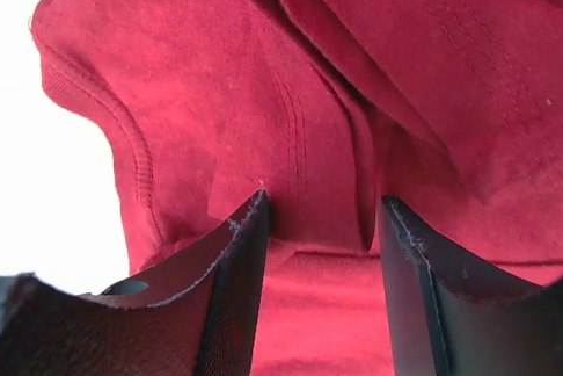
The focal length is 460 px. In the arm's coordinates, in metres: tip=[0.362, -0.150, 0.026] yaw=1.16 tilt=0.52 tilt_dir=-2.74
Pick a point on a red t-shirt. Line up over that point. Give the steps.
Red t-shirt: pixel (473, 44)
Spot straight below the gripper: (326, 204)
Gap right in the image ≈ 0.038 m
Gap up in the image ≈ 0.059 m
Image right, in the arm's axes = (cos(yaw), sin(yaw)) = (cos(1.16), sin(1.16)) = (0.399, 0.917)
Image up, in the arm's axes = (-sin(yaw), cos(yaw)) = (-0.917, 0.399)
Move = gap right · image right + gap up · image up = 0.038 · (0.399, 0.917) + 0.059 · (-0.917, 0.399) = (-0.039, 0.058) m
Goal = tip + move = (0.362, -0.150) + (-0.039, 0.058) = (0.323, -0.092) m
Distance to move = √((-0.039)² + 0.058²) = 0.070 m
Already lined up (within 0.02 m)? 0.070 ≥ 0.02, so no
